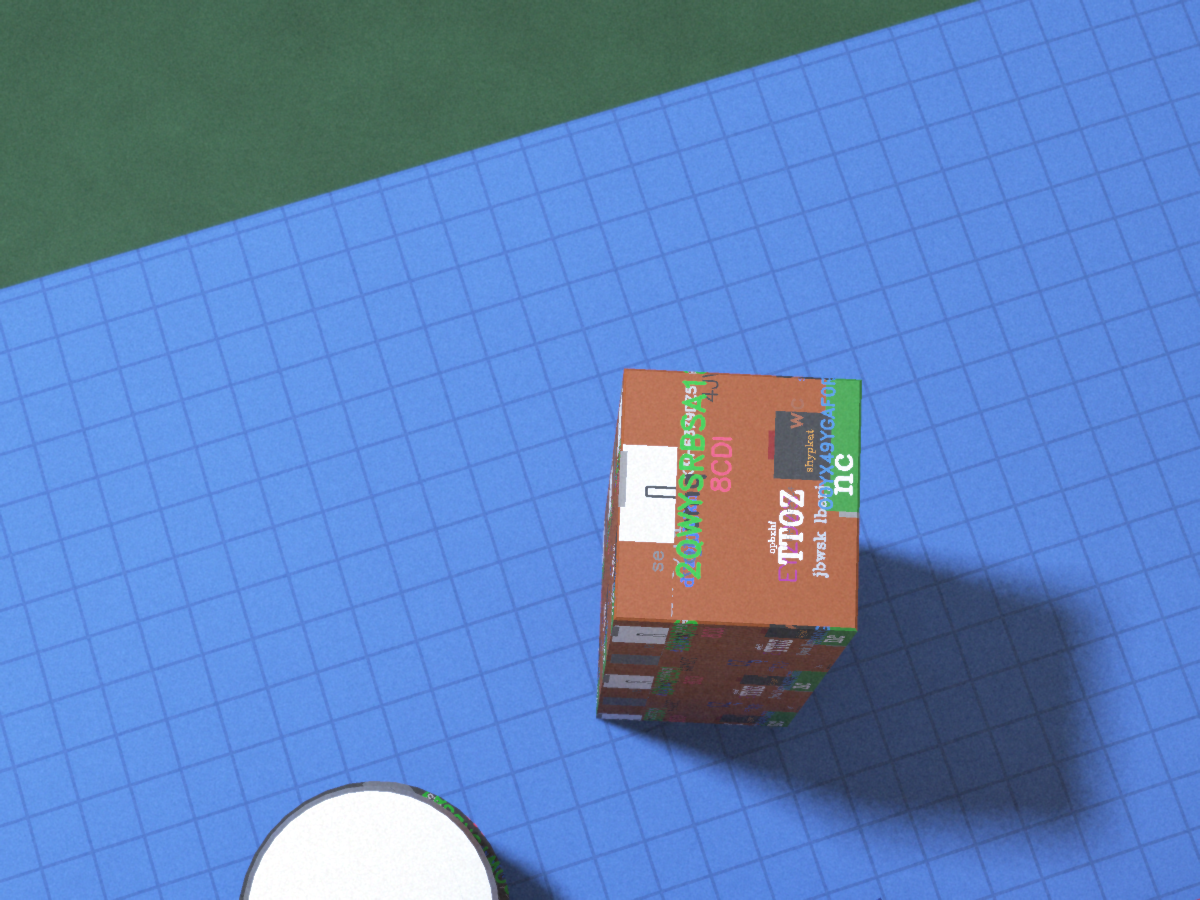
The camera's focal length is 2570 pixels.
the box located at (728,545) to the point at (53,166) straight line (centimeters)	122.1
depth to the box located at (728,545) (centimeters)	73.0
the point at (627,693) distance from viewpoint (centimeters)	86.1
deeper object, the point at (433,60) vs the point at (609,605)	point at (433,60)
